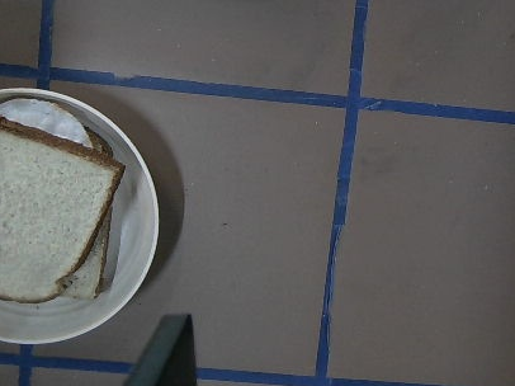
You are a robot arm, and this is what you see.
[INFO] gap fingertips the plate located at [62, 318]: 39.6 centimeters
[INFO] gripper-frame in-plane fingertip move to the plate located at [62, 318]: left 22.3 centimeters / down 14.0 centimeters
